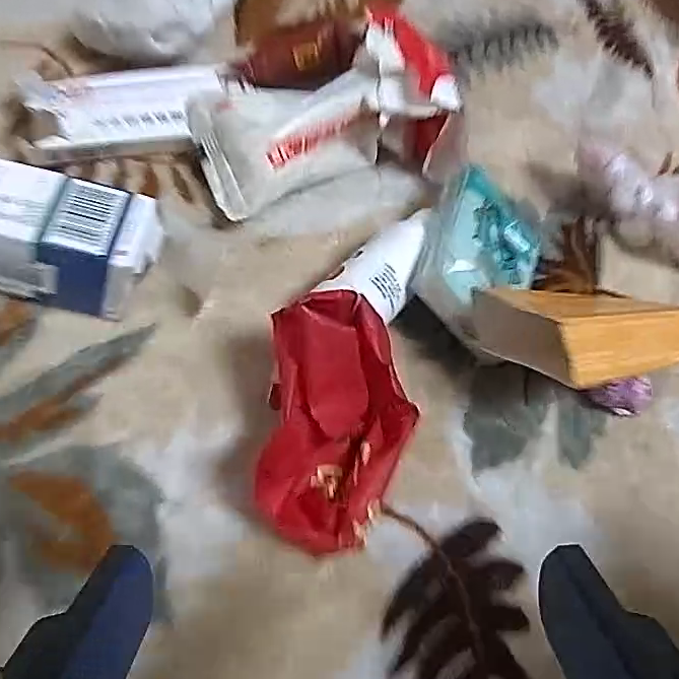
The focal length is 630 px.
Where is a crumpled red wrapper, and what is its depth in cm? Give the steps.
Position in the image: (336, 423)
Opposite edges: (273, 374), (403, 388)
Apparent span = sqrt((403 - 273)^2 + (388 - 374)^2) = 131 px
Real span ≈ 4.4 cm
Distance = focal length * real span / apparent span = 630 * 4.4 / 131 = 21.2 cm
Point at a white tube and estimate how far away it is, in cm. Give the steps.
Position in the image: (386, 266)
Opposite edges: (364, 244), (408, 294)
Apparent span = sqrt((408 - 364)^2 + (294 - 244)^2) = 67 px
Real span ≈ 2.7 cm
Distance = focal length * real span / apparent span = 630 * 2.7 / 67 = 25.4 cm
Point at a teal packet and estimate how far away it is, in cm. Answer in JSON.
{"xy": [481, 242], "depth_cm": 24.7}
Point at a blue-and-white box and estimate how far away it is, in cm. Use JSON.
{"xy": [42, 230], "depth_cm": 19.2}
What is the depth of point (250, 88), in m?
0.27
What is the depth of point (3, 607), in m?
0.17
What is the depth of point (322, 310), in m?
0.20
